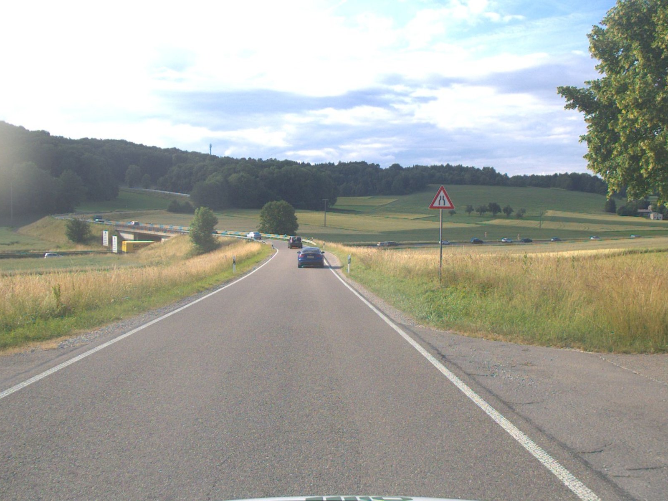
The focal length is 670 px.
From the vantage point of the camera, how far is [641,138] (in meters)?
18.7

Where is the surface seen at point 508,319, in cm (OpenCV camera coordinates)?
(333, 126, 1292)

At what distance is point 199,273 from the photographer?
1328 inches

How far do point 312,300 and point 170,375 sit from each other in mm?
11792

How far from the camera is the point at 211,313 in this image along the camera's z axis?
15745 mm

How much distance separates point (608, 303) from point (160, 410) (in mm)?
8037

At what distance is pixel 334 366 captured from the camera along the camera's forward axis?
8904 mm

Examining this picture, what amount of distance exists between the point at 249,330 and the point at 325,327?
5.00 ft

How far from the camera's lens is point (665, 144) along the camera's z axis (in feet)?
58.3

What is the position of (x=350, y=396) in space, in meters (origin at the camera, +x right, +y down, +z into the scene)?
(0.17, 1.45, 7.02)

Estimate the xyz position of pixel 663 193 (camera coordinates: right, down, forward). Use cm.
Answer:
(895, -146, 1846)

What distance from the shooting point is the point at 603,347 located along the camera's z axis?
10.5 m

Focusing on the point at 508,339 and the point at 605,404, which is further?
the point at 508,339

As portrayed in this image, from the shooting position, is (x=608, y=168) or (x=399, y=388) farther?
(x=608, y=168)

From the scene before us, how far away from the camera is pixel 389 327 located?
1317cm

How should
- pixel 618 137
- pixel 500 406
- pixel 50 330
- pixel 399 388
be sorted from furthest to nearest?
1. pixel 618 137
2. pixel 50 330
3. pixel 399 388
4. pixel 500 406

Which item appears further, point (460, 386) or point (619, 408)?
point (460, 386)

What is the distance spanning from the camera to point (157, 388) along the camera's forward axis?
7.31 m

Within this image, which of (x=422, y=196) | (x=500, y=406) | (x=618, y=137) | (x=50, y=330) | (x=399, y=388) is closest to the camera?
(x=500, y=406)

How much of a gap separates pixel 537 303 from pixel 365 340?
13.9 feet

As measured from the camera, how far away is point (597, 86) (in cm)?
1972

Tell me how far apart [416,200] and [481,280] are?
5.25 m

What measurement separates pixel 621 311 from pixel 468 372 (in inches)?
156
